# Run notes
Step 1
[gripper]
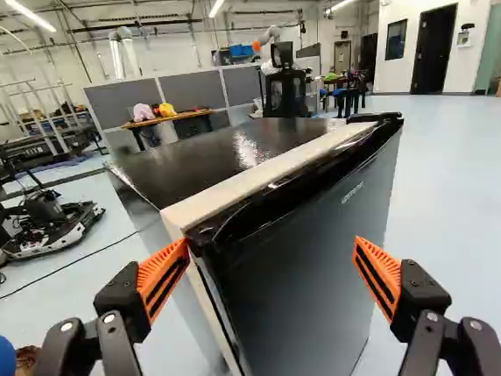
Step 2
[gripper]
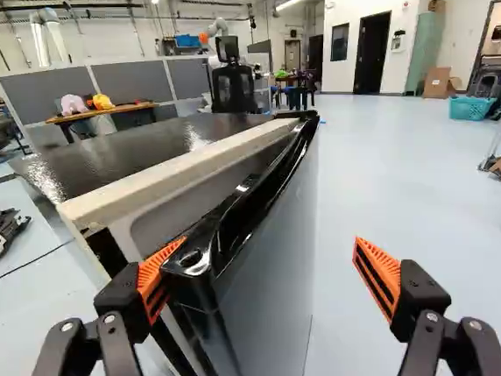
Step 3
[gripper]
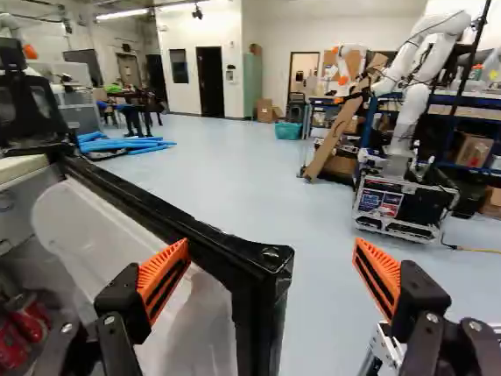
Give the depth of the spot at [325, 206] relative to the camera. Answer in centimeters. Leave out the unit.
185.7

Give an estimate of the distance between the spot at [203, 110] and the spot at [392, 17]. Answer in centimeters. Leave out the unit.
565.8

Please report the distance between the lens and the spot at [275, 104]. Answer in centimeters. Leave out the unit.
661.9

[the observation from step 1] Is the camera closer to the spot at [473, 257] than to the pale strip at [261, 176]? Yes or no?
no

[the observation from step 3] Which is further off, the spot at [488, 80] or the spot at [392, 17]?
spot at [392, 17]

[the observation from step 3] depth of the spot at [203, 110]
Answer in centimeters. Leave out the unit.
723.8

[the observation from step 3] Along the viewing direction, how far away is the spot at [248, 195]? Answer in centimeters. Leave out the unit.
205.5

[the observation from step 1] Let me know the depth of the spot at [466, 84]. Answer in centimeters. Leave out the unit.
450.4

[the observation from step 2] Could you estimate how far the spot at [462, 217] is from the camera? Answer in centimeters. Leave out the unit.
120.6

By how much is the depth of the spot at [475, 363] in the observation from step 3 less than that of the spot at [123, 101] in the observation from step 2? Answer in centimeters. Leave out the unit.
269.4

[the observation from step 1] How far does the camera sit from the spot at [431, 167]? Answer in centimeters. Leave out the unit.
183.0

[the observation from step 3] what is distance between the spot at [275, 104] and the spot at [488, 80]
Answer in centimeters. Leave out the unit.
535.9

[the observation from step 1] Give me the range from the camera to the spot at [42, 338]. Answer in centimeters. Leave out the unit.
100.5

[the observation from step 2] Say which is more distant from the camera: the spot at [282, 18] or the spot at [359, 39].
spot at [282, 18]

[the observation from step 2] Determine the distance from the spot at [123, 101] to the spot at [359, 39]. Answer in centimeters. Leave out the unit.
648.3

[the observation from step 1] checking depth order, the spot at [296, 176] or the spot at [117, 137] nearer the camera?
spot at [296, 176]

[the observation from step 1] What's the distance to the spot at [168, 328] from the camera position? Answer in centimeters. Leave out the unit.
92.6

